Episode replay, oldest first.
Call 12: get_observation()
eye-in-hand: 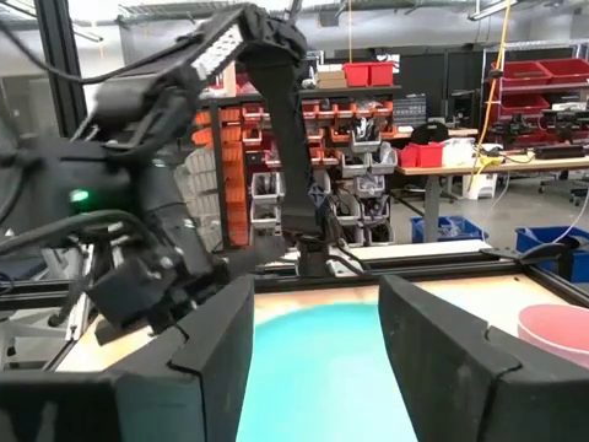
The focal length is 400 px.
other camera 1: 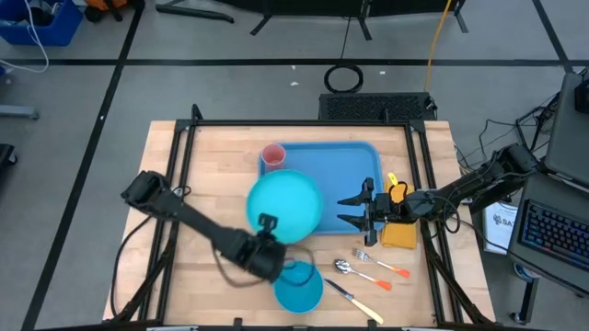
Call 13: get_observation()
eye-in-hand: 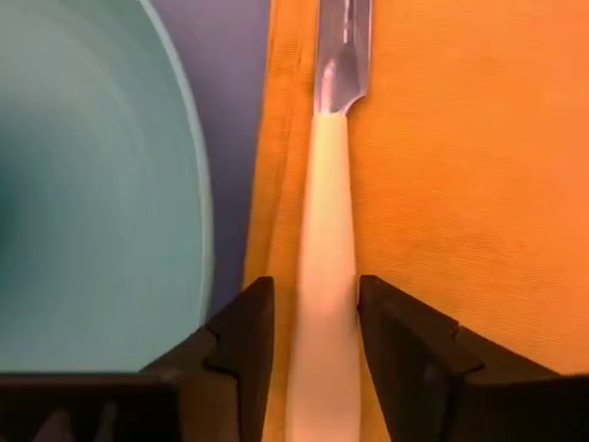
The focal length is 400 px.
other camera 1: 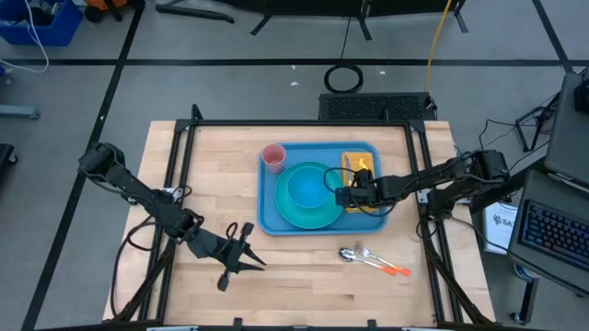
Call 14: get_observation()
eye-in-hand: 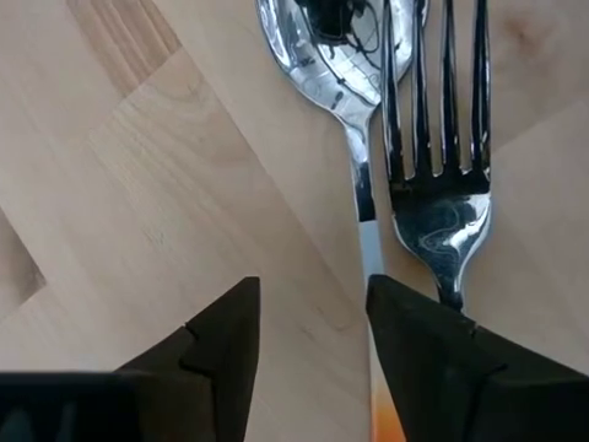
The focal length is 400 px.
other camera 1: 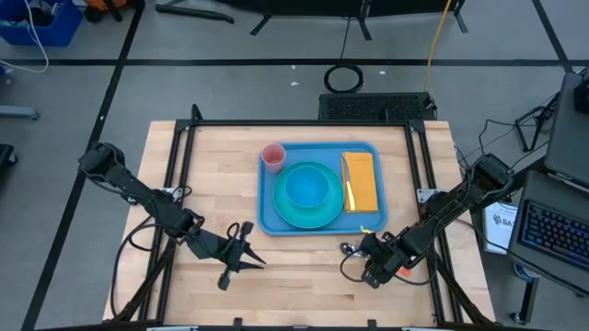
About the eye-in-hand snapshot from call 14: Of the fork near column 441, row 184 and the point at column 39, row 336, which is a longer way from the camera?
the point at column 39, row 336
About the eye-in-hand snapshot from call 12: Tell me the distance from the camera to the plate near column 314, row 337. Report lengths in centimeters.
roughly 52 centimeters
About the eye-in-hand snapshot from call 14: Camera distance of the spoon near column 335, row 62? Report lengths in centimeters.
roughly 10 centimeters
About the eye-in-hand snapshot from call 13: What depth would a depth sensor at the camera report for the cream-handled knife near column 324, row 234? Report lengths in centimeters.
roughly 11 centimeters
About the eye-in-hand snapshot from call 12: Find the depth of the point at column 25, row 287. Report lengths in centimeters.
roughly 67 centimeters
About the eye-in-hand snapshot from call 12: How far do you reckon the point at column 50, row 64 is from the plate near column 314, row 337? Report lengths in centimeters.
roughly 52 centimeters
